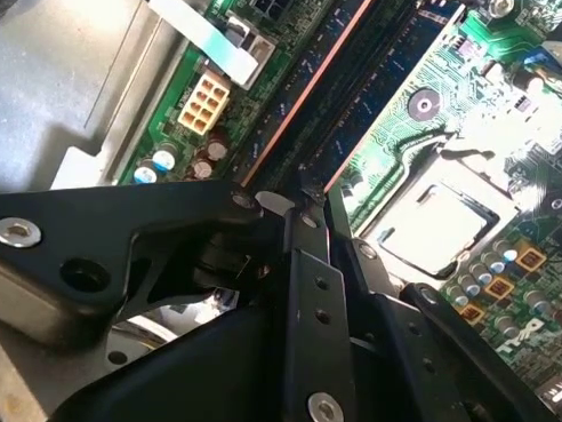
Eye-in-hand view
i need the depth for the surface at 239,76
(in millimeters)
135 mm.

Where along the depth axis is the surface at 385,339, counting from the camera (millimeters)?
88 mm.

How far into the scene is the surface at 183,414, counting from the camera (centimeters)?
6.0 cm.

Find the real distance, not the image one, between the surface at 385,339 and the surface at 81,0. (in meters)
0.152 m.

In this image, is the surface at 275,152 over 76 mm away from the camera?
Yes.

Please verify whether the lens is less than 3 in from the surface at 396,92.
No.

